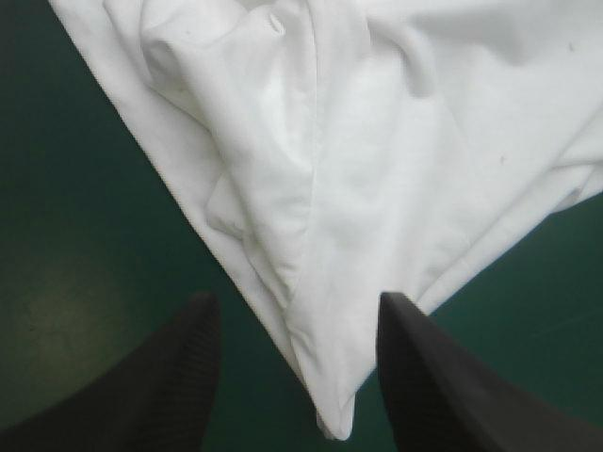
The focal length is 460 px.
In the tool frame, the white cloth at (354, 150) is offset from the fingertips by 3.0 cm to the right, 1.0 cm up and 14.3 cm forward.
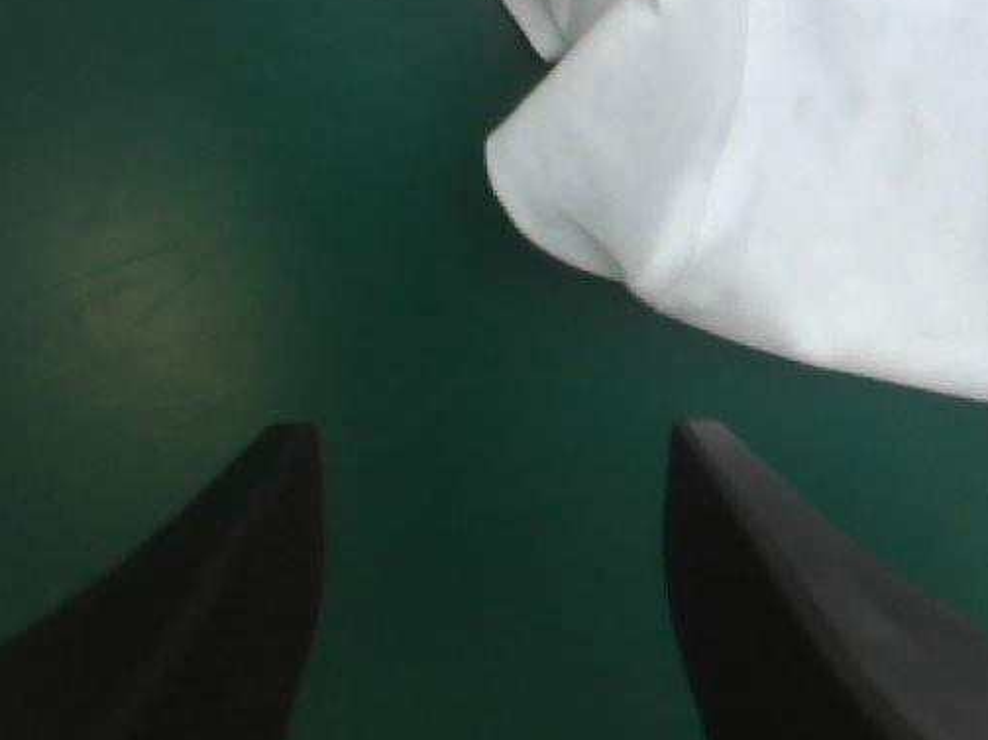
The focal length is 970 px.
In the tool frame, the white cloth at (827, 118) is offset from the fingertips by 7.1 cm to the right, 2.2 cm up and 10.1 cm forward.
